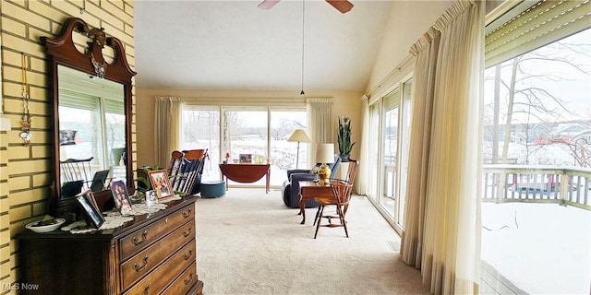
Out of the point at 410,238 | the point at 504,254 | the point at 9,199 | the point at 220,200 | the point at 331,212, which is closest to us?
the point at 9,199

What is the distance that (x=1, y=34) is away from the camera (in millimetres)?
1084

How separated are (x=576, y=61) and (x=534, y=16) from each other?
406 mm

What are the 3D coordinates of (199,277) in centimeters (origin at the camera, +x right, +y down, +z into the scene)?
(-83, 113, 222)

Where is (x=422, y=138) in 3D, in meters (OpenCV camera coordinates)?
(1.14, -0.08, 2.29)

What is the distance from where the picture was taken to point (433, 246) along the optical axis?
2.04m

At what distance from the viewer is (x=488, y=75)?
5.61ft

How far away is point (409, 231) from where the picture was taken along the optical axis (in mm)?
2441

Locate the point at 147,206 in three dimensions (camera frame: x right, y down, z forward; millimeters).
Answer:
(-894, 359, 1546)

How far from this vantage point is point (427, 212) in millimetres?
2148

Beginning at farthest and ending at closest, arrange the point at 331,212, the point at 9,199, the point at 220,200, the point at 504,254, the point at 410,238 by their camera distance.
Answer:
the point at 220,200, the point at 331,212, the point at 410,238, the point at 504,254, the point at 9,199

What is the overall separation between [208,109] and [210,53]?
64.1 inches

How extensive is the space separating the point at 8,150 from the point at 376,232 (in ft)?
11.0

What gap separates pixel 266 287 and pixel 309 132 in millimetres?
4041

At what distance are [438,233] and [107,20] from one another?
2.74 metres

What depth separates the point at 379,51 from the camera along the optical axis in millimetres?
4520

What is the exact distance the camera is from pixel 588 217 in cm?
111

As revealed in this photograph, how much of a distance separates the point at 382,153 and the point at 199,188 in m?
3.59

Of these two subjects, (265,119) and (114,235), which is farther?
(265,119)

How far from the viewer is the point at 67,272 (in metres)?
1.17

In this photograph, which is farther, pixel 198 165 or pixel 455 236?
pixel 198 165

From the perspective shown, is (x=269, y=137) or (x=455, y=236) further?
(x=269, y=137)

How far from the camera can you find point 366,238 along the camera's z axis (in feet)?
10.2
